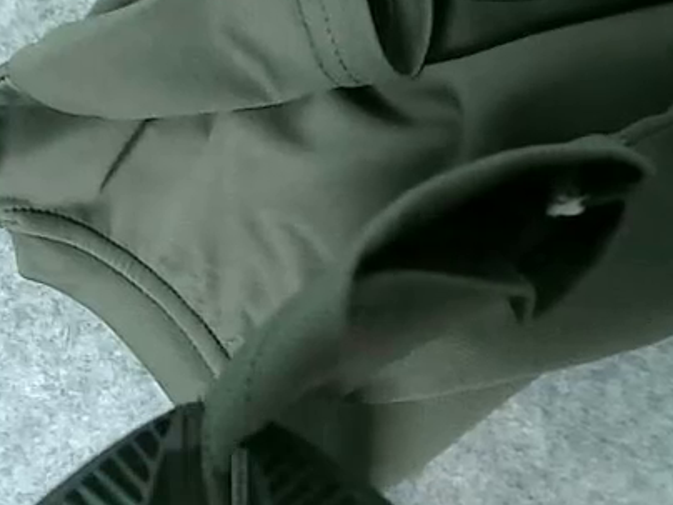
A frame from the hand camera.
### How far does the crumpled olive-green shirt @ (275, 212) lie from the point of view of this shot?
0.208 meters

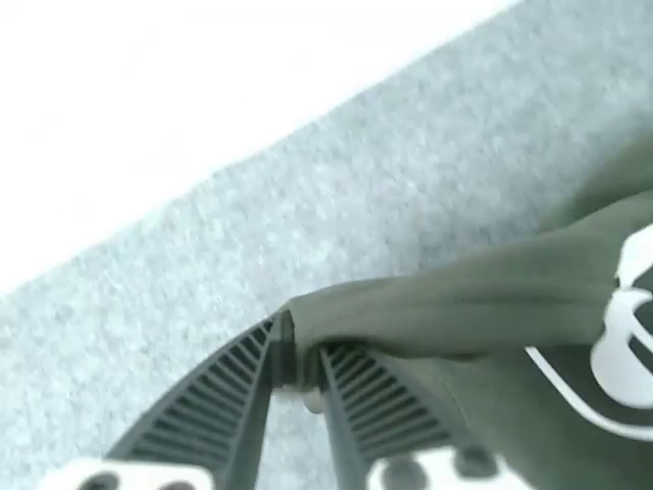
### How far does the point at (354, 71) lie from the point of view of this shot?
0.377 meters

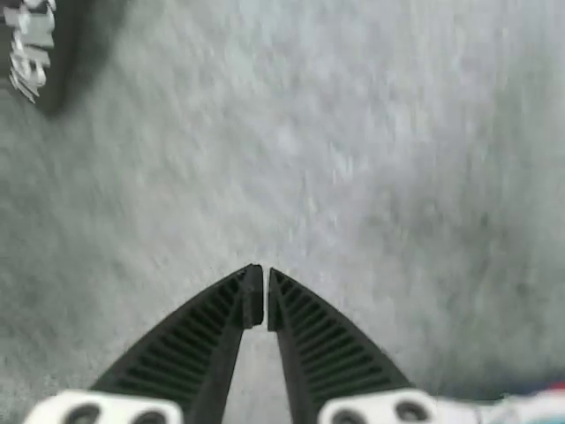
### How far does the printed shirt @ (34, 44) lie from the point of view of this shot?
0.202 meters

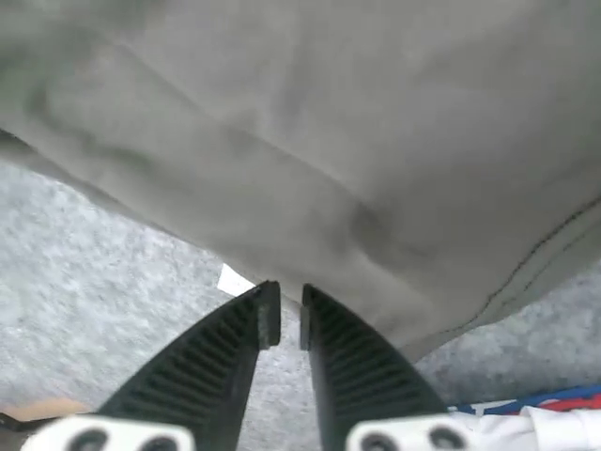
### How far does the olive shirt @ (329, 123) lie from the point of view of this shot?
0.141 meters

